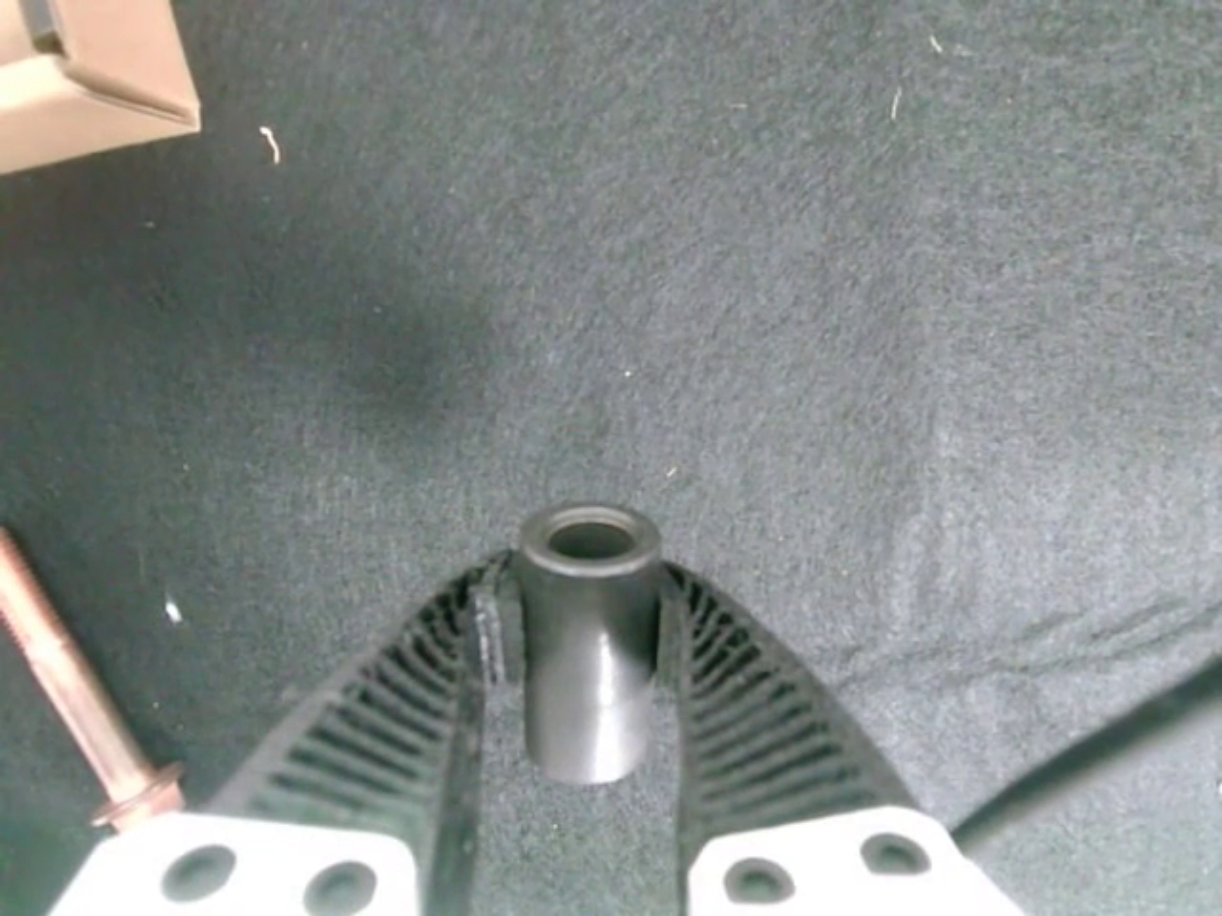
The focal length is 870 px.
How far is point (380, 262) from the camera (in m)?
0.189
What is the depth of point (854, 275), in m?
0.182
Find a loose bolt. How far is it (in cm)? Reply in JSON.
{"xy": [77, 705], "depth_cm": 20.1}
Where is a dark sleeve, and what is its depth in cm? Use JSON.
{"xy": [587, 659], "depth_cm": 11.8}
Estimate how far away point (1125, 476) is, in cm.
18.5
